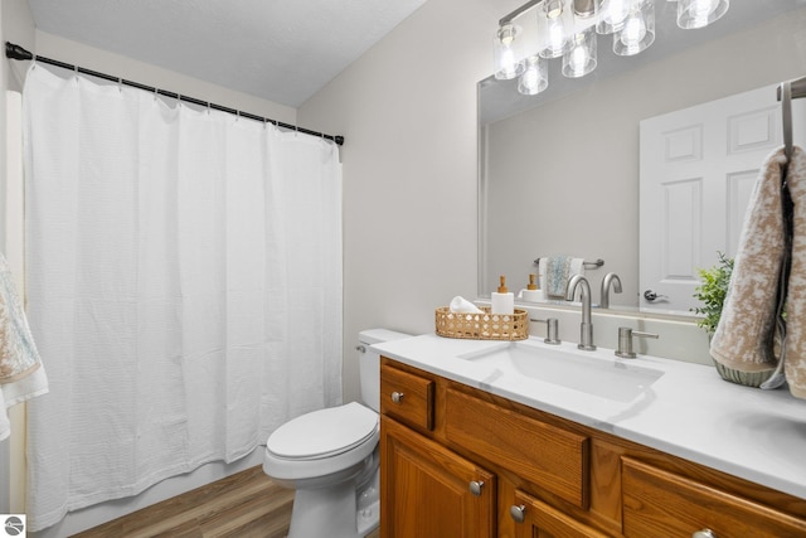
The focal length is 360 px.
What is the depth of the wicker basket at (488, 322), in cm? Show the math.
Opposite edges: (434, 322), (529, 324)
Actual span ≈ 34.2 cm
Apparent span = √((529 − 434)² + (324 − 322)²) = 95 px
Distance = focal length × actual span / apparent span = 360 × 34.2 / 95 = 129.6 cm
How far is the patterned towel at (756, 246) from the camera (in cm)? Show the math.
Opposite edges: (773, 151), (759, 372)
Actual span ≈ 33.6 cm
Apparent span = √((773 − 759)² + (372 − 151)²) = 221 px
Distance = focal length × actual span / apparent span = 360 × 33.6 / 221 = 54.7 cm
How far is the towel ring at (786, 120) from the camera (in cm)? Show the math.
Opposite edges: (785, 81), (787, 159)
Actual span ≈ 11.4 cm
Apparent span = √((787 − 785)² + (159 − 81)²) = 78 px
Distance = focal length × actual span / apparent span = 360 × 11.4 / 78 = 52.6 cm
